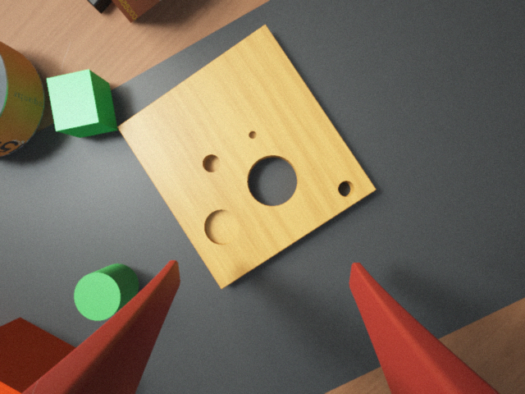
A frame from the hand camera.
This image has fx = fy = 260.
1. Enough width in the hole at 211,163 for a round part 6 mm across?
yep
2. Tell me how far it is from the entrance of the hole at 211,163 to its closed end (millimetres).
7 mm
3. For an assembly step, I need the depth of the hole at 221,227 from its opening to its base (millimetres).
5 mm
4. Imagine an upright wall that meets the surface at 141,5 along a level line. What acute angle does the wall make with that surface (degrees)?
0°
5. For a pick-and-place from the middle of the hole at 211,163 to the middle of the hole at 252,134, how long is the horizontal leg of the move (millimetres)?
35 mm
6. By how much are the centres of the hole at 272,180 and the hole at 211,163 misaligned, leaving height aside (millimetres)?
44 mm
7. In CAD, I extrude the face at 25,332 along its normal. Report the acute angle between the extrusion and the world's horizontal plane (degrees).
0°
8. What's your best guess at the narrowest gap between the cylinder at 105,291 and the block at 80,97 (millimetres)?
98 mm
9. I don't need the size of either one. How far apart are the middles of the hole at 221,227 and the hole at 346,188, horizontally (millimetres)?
89 mm
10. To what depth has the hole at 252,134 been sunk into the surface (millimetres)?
4 mm
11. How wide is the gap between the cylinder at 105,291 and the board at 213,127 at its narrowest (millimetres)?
52 mm
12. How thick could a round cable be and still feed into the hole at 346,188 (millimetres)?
11 mm
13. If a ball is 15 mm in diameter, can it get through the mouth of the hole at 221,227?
yep
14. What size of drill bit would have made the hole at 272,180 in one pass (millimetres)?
35 mm
